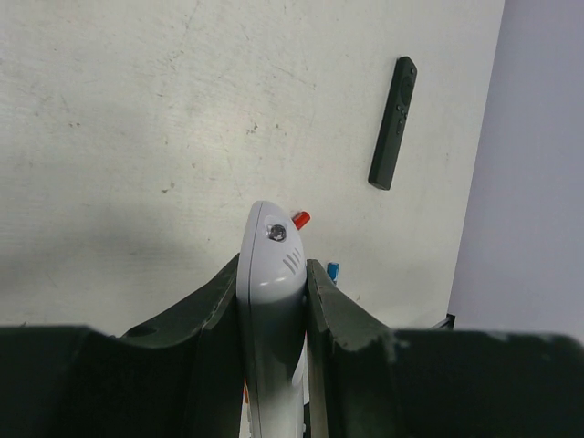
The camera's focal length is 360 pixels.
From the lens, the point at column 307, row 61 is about 292 millimetres away.
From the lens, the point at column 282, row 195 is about 297 millimetres away.
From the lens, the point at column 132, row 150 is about 196 millimetres away.
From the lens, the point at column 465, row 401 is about 29 millimetres away.
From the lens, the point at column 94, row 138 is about 180 millimetres away.
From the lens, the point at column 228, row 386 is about 95 millimetres away.
